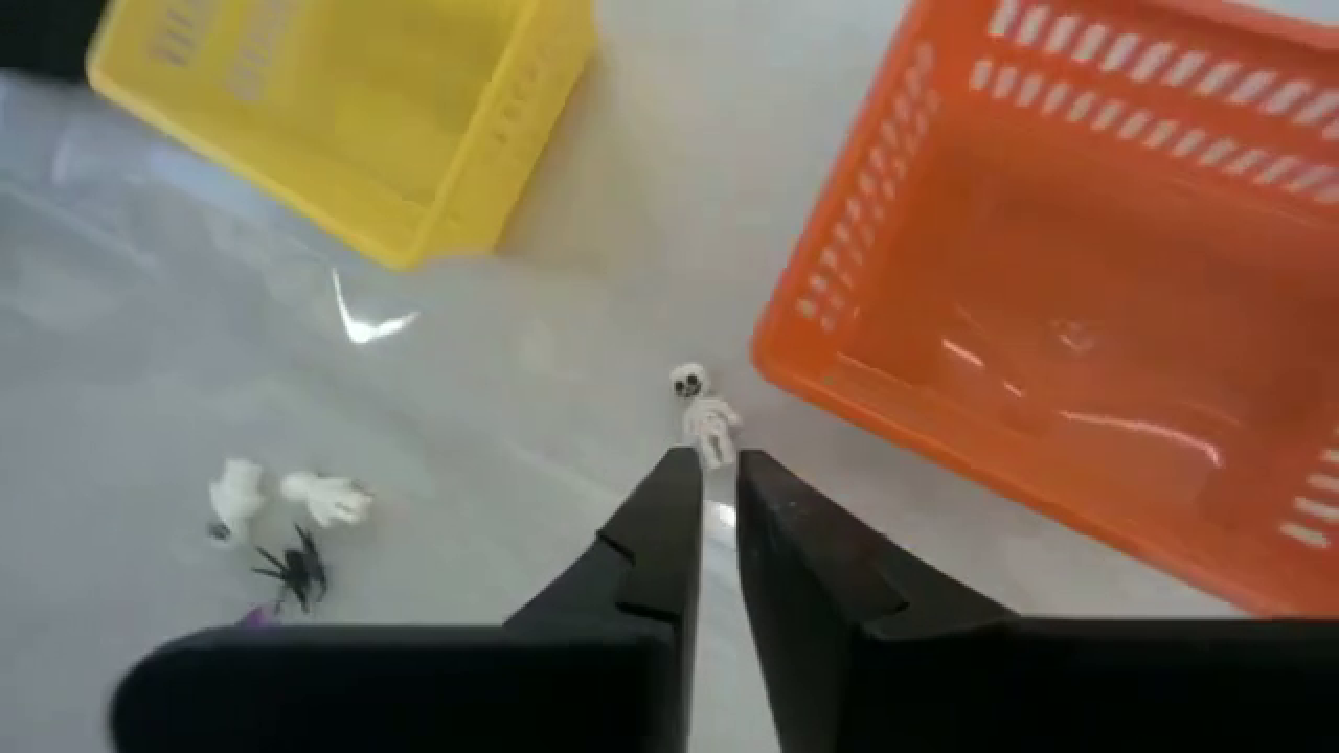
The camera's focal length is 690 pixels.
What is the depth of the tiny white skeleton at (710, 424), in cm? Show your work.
Physical span ≈ 3.5 cm
Opposite edges: (698, 365), (720, 468)
Span in the image = sqrt((720 - 698)^2 + (468 - 365)^2) = 105 px
Depth = focal length * physical span / span in the image = 690 * 3.5 / 105 = 23.0 cm
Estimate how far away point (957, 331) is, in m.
0.207
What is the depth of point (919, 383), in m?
0.209
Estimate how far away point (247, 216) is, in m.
0.286
